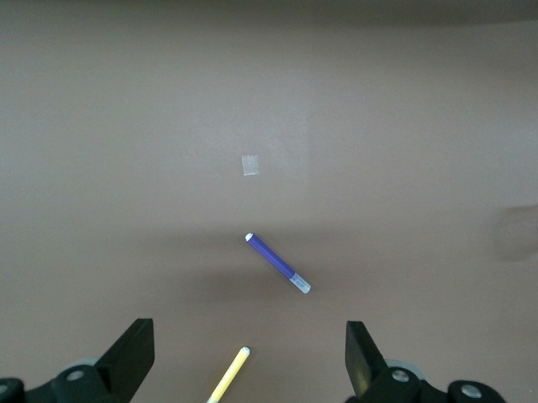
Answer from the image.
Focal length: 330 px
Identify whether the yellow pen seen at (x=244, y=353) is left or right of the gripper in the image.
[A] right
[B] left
[B] left
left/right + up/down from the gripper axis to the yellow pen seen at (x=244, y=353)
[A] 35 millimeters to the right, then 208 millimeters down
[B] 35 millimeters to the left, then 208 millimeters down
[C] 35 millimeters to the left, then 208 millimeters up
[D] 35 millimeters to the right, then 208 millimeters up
[B] 35 millimeters to the left, then 208 millimeters down
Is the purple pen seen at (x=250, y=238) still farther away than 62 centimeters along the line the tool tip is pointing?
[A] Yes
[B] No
[B] No
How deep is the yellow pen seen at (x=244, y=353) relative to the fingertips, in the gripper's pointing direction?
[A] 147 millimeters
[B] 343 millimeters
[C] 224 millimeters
[B] 343 millimeters
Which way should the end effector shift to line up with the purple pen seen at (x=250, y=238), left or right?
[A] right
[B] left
[B] left
